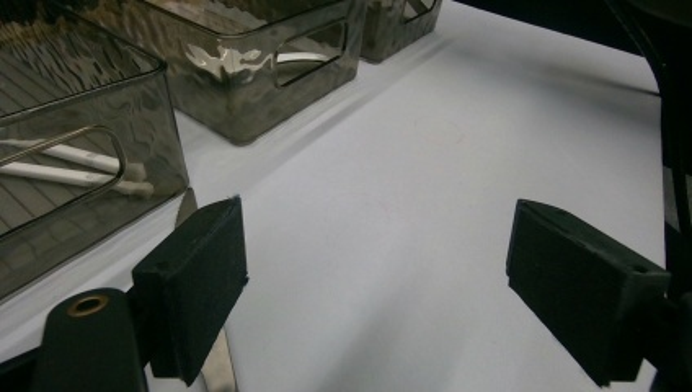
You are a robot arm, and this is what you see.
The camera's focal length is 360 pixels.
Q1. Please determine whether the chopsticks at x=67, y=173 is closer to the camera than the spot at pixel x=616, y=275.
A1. no

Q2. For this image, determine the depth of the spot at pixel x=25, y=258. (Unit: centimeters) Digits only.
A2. 15.3

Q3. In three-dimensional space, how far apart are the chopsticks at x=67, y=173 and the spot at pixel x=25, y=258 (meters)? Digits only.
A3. 0.062

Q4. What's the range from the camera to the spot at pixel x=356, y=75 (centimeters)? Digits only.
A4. 34.1

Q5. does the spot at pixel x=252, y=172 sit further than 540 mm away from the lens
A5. no

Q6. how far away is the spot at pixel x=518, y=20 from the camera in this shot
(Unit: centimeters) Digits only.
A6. 51.7

